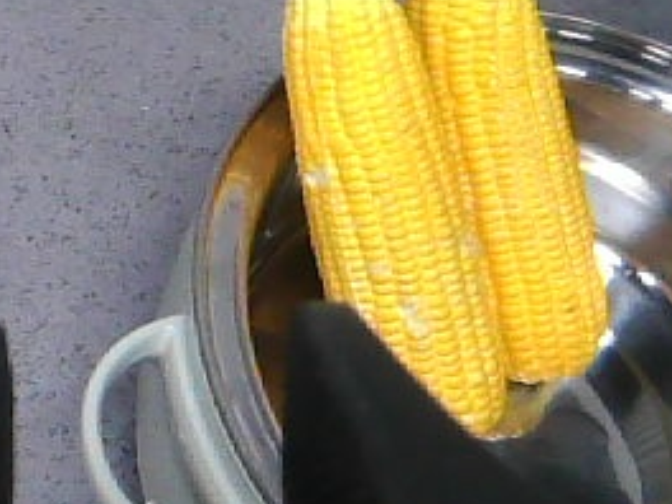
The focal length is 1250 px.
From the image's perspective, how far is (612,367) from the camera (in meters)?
0.505

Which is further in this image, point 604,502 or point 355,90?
point 604,502

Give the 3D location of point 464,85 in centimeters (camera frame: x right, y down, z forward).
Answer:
(4.1, -5.3, 40.8)

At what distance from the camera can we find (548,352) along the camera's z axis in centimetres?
44.5

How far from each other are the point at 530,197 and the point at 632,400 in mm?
115

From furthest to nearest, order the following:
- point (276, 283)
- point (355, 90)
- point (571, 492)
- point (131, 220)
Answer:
point (131, 220) → point (571, 492) → point (276, 283) → point (355, 90)

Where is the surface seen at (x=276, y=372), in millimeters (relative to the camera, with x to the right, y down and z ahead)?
(-21, 42, 447)

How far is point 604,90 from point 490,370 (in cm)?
11.2

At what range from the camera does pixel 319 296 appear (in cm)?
47.2

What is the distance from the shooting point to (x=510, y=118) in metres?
0.412

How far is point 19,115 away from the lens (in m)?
0.540

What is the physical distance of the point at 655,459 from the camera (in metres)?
0.492

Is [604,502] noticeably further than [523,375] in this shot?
Yes

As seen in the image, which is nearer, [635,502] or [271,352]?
[271,352]

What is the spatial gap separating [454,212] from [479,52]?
51mm

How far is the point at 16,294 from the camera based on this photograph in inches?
19.43

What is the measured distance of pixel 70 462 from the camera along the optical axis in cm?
46.6

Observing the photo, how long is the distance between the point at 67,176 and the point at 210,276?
0.179 m

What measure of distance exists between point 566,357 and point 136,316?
0.534ft

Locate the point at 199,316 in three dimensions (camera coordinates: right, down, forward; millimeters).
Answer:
(-38, 19, 360)

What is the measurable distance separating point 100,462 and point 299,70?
0.433ft

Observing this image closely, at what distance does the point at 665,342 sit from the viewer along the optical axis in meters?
0.499

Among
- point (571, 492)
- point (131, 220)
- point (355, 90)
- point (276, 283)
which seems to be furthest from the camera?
point (131, 220)
